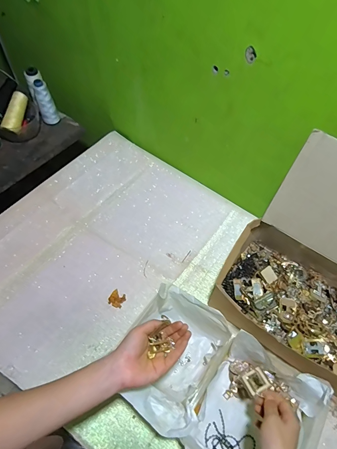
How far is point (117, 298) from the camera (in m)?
0.616
